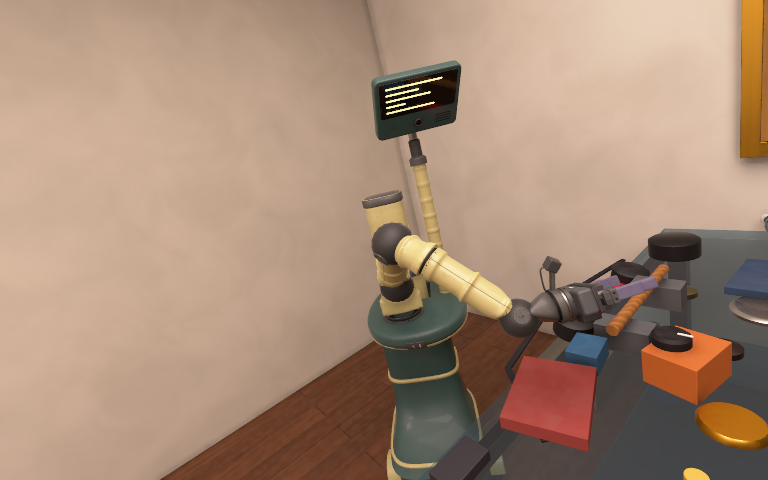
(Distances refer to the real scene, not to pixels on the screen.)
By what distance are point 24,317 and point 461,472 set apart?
1.872 metres

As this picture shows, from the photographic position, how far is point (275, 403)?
223.0 cm

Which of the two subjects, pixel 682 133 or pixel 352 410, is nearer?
pixel 682 133

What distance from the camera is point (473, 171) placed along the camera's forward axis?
7.471 feet

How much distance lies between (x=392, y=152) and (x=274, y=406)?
1882mm

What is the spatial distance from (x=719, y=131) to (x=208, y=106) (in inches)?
89.47

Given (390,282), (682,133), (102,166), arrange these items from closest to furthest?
(390,282), (682,133), (102,166)

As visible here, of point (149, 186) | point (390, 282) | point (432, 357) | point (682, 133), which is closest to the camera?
point (390, 282)

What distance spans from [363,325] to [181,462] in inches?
50.65

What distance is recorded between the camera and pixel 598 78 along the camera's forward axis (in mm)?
1591

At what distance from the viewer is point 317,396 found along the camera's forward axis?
2.209m

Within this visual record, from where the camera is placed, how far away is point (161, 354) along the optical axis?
1.839 metres

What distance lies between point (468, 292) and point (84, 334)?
1.824 metres

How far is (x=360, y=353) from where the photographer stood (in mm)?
2554

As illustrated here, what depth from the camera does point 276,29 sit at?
2.099 meters

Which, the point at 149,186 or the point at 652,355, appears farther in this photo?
the point at 149,186

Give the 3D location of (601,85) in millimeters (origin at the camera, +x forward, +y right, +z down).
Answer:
(1592, 959, -681)

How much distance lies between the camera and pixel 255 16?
2023 millimetres

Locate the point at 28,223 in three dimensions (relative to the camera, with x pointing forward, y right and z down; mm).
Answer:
(1514, -1491, -69)

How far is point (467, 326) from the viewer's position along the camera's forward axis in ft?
8.369

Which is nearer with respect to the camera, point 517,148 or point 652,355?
point 652,355

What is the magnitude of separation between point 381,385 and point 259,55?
204.2 centimetres

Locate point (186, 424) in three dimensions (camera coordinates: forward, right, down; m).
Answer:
(1.929, -1.055, 0.986)
